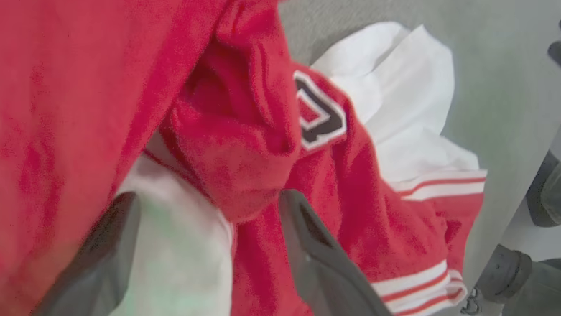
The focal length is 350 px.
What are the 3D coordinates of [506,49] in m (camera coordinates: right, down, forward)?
(0.234, -0.114, 0.404)

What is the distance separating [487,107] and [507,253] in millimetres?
586

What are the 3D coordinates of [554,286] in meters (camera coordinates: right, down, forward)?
(0.517, 0.246, 0.761)

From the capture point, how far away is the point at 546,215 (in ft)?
3.21

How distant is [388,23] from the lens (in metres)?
0.28

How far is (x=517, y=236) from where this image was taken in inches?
37.63

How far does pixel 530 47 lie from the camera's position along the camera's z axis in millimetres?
440

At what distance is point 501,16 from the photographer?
405 mm

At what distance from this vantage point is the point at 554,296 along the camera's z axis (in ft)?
2.47

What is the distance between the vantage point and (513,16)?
423mm

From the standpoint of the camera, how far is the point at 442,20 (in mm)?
331

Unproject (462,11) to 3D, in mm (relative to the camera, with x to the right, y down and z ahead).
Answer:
(169, -139, 356)

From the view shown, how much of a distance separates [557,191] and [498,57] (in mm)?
724

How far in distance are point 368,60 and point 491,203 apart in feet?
0.63

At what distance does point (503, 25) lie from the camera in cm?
40.6
